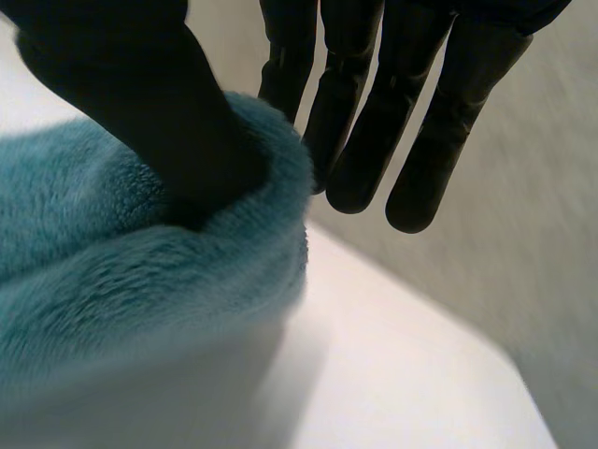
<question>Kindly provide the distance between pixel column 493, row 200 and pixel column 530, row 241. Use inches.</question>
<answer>2.9 inches</answer>
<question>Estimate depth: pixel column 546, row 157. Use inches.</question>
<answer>17.6 inches</answer>
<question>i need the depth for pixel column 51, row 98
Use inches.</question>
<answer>19.4 inches</answer>
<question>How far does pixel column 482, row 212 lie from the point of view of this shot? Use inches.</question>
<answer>19.4 inches</answer>
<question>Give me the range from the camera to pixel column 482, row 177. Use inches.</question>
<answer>18.8 inches</answer>
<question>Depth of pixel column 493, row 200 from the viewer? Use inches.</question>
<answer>19.0 inches</answer>
